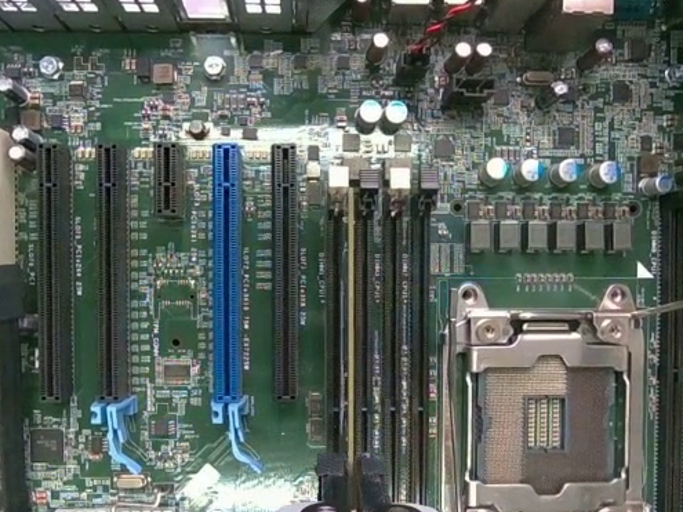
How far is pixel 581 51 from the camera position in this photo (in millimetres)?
210

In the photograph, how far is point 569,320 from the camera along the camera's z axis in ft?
0.662

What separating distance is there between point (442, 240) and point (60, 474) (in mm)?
164

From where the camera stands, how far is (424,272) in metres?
0.199

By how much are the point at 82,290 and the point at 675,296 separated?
0.218 metres

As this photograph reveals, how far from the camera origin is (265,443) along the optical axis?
19.4cm

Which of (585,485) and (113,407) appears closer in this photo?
(113,407)

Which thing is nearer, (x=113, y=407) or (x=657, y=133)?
(x=113, y=407)

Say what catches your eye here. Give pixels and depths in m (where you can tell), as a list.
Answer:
- processor socket (547,416): 0.200 m
- motherboard (164,301): 0.193 m
- ram (351,341)

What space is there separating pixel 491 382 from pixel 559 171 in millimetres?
79

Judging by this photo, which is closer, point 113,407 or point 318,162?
point 113,407

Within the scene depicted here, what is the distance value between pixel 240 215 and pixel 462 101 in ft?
0.294

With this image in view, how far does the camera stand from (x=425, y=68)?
0.193 m

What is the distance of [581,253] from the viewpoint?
20.6 centimetres

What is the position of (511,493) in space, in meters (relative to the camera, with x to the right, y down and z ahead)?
(0.062, 0.087, 0.195)

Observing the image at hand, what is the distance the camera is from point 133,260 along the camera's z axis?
19.4 centimetres

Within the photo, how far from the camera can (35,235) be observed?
0.192 metres

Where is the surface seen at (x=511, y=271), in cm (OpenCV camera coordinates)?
(6.2, 0.6, 20.4)
